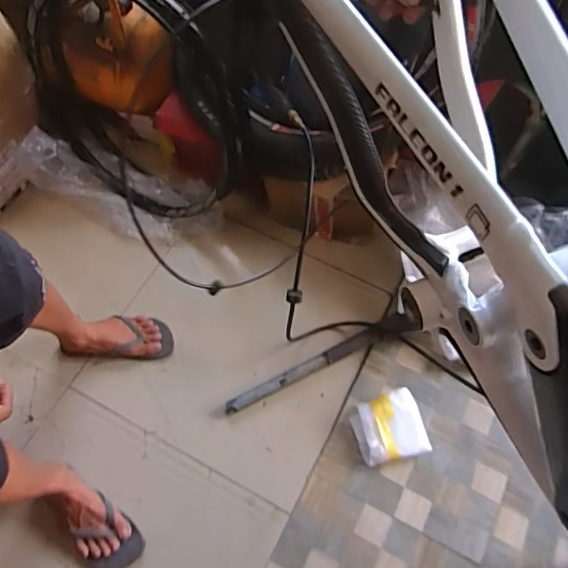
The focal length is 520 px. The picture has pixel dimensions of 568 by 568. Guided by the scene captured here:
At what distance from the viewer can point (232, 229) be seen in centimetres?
145.5

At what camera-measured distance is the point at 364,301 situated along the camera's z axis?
4.369 ft

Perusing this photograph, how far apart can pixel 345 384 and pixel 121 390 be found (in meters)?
0.536

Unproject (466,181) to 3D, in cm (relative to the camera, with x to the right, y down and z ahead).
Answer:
(11.1, -6.2, 31.5)

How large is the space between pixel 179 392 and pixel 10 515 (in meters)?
0.423

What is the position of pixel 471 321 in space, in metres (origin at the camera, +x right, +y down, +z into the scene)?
(0.151, 0.030, 0.418)

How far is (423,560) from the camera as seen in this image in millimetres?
1085

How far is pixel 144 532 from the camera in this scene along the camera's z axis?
1.084 m

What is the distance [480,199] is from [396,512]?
991 mm

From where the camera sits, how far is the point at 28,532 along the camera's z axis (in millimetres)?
1078

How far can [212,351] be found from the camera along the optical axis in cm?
129.8

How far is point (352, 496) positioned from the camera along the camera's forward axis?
1.147 meters

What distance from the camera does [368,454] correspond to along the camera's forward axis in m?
1.161

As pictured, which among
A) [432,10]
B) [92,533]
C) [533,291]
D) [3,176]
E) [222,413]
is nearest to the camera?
[533,291]

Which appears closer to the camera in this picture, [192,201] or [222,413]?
[222,413]

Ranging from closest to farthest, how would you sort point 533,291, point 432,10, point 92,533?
point 533,291 → point 432,10 → point 92,533

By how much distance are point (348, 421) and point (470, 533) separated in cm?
34.3

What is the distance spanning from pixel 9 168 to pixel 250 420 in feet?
2.942

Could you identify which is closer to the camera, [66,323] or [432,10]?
[432,10]

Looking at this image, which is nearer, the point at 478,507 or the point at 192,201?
the point at 478,507

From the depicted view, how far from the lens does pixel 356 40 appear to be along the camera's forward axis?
0.366 m

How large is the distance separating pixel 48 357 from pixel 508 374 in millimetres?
1128

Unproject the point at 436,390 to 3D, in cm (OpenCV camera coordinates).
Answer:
(36.6, 25.6, 124.7)
